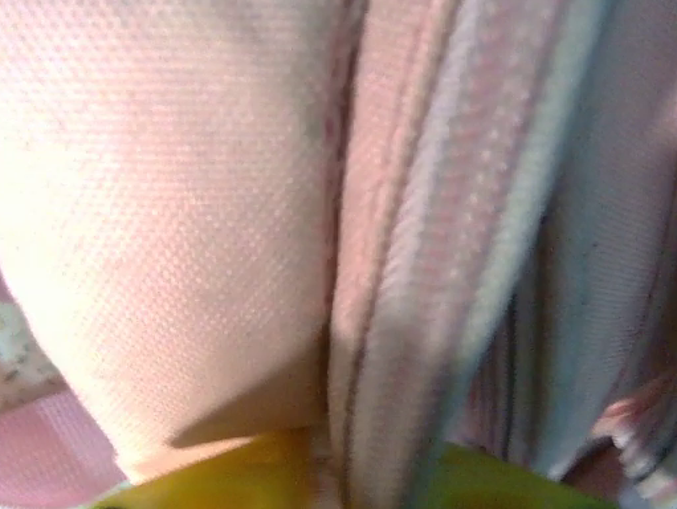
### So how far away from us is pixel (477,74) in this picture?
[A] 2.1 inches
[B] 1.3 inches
[A]

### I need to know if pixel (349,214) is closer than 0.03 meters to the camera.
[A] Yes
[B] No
[B]

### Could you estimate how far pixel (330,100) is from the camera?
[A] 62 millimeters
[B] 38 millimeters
[A]

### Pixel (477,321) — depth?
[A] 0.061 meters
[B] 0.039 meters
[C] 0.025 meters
[A]

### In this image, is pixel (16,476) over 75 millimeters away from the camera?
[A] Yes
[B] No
[A]

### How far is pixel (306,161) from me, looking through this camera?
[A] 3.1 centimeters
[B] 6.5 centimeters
[B]

